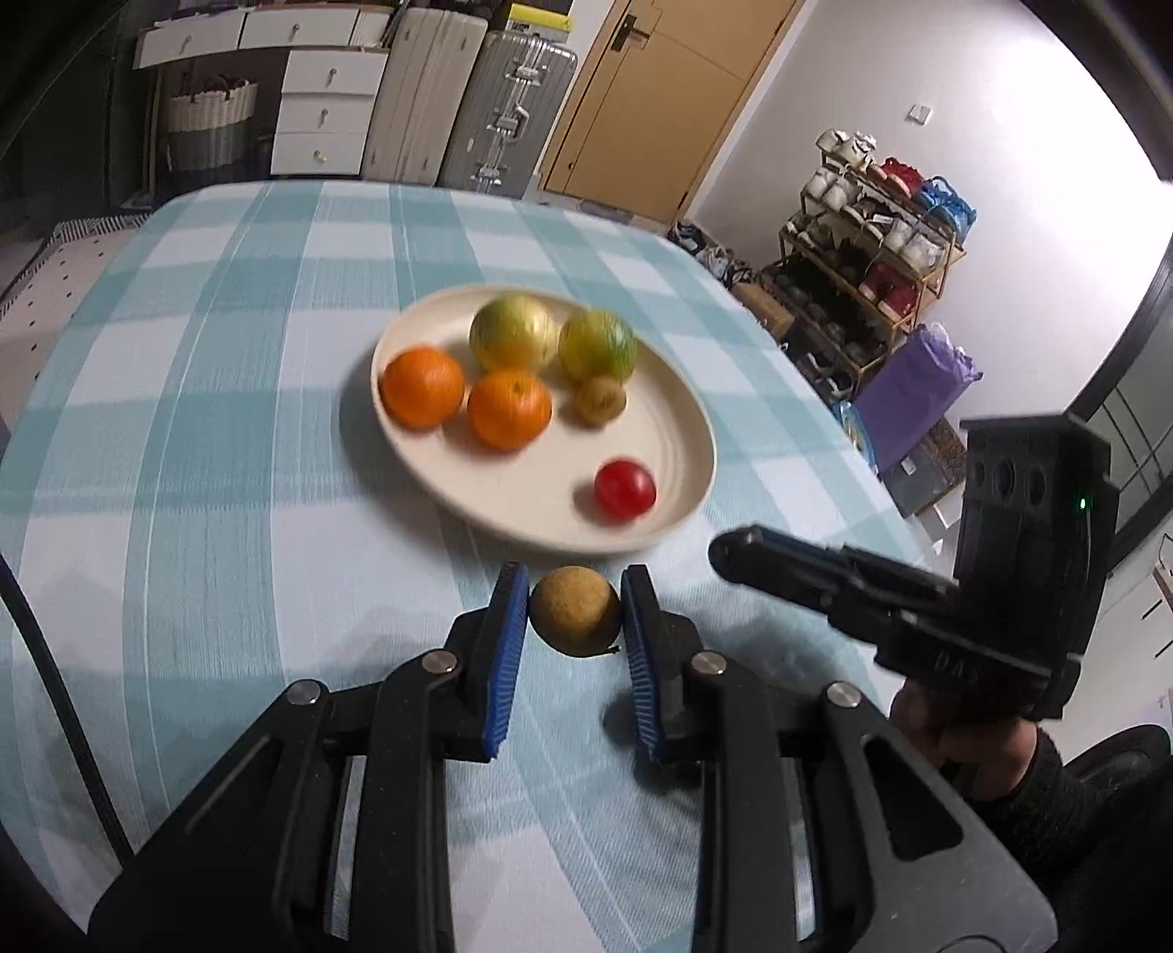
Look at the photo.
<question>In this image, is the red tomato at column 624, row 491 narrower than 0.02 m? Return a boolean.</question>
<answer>false</answer>
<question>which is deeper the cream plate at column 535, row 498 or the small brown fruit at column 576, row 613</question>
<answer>the cream plate</answer>
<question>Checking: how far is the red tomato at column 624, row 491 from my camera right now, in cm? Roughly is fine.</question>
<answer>21 cm</answer>
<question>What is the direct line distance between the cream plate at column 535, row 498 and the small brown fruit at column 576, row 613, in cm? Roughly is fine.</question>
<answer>11 cm</answer>
